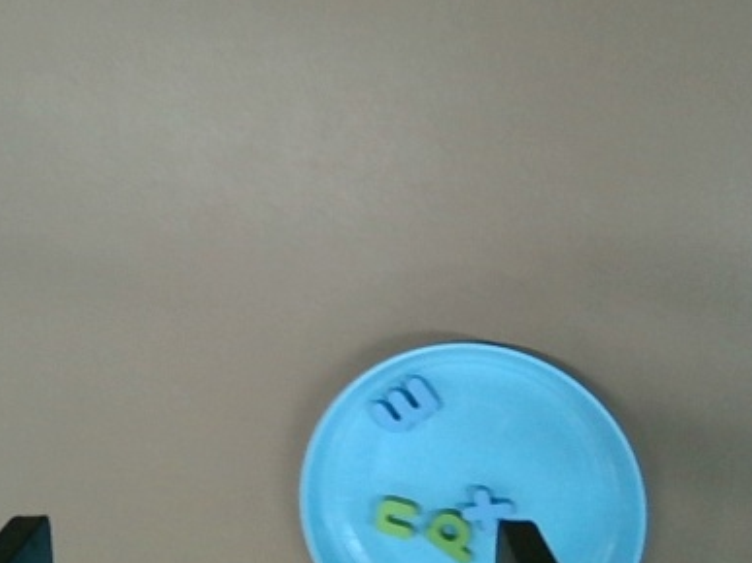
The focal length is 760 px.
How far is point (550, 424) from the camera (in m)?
0.448
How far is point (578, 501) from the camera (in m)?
0.449
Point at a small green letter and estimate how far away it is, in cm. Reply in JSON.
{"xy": [451, 530], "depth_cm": 46.6}
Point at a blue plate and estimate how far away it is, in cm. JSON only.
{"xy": [463, 435], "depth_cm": 46.1}
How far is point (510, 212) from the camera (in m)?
0.449
